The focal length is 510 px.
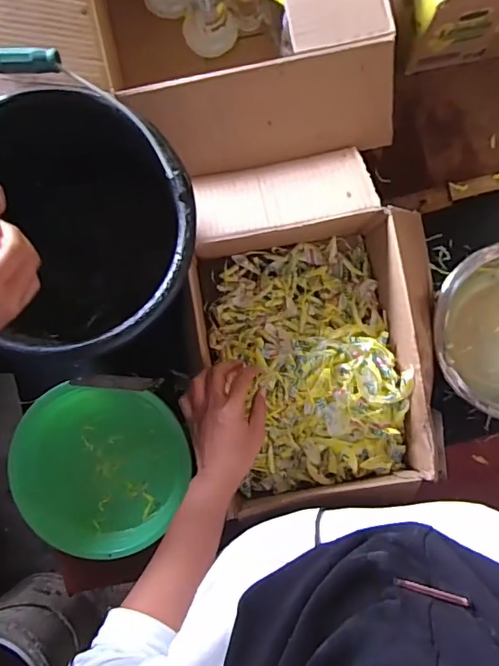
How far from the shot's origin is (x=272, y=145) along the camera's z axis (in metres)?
0.665

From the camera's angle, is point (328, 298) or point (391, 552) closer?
point (391, 552)

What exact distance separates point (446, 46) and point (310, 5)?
0.207 m

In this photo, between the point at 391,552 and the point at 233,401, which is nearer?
the point at 391,552

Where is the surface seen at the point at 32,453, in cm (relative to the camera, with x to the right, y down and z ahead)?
(-28.3, 15.9, 64.1)

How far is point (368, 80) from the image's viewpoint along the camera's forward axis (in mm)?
635

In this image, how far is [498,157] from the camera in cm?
75.5

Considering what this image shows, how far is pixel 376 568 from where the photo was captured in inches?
10.99

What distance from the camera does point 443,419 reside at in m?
0.717

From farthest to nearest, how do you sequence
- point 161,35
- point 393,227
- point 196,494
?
1. point 161,35
2. point 393,227
3. point 196,494

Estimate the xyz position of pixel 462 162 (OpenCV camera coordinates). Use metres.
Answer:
(0.306, -0.241, 0.758)

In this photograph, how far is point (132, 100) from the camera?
614mm

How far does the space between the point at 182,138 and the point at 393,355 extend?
0.381m

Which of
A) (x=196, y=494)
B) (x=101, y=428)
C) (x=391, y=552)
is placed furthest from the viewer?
(x=101, y=428)

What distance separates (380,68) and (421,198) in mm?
196

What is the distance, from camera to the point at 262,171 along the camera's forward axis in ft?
2.208

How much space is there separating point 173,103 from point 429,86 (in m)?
0.380

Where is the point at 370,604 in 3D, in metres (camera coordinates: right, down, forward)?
(0.067, 0.149, 0.265)

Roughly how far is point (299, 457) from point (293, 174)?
37.1 centimetres

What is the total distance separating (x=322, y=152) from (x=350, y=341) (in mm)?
244

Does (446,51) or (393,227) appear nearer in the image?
(393,227)

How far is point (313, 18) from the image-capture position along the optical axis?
0.626 m

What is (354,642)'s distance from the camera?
0.228m
